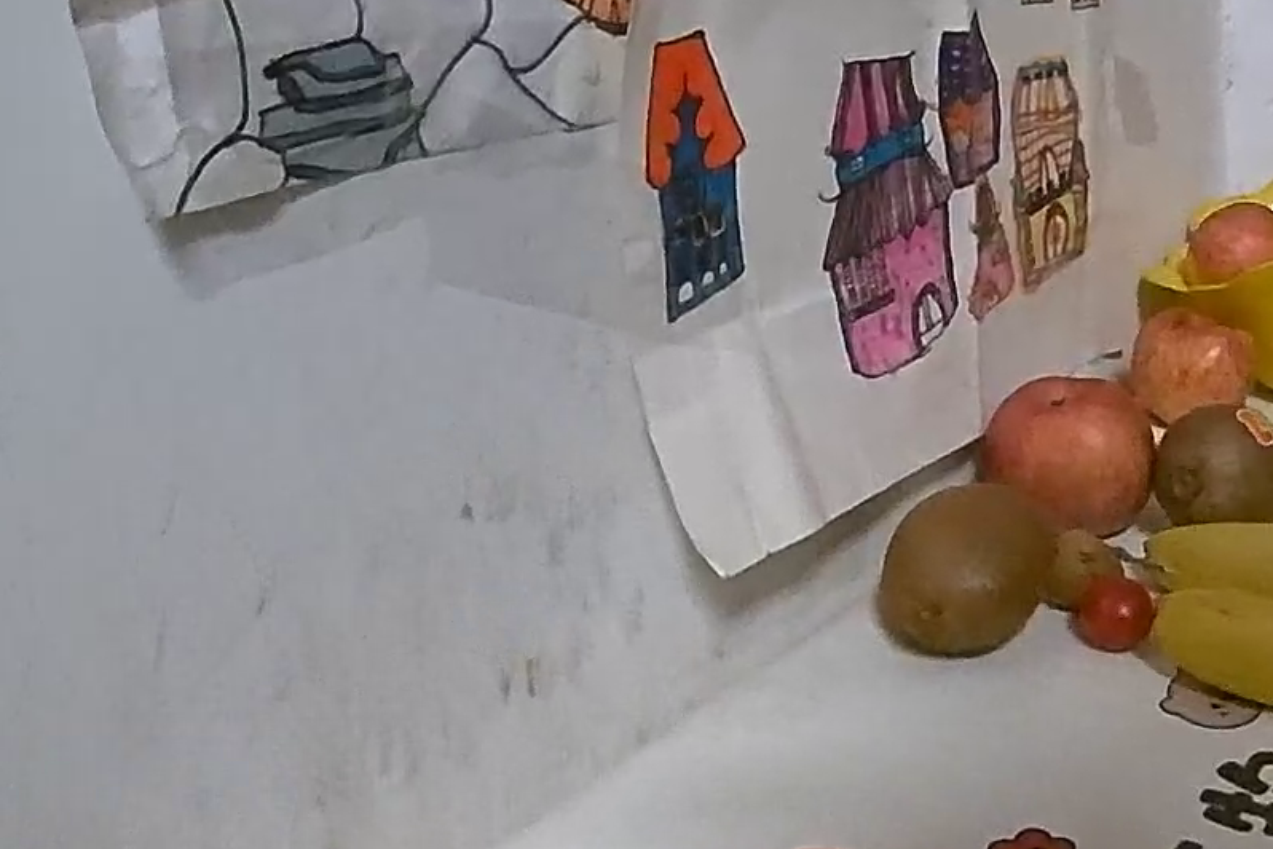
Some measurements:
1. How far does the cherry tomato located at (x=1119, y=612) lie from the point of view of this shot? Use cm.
37.1 cm.
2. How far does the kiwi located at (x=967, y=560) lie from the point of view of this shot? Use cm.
36.8 cm.
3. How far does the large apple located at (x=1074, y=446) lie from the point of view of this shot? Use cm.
43.3 cm.
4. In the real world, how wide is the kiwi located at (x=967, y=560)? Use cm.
5.2 cm.
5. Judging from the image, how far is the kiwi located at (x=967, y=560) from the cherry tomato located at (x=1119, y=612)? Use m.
0.053 m.
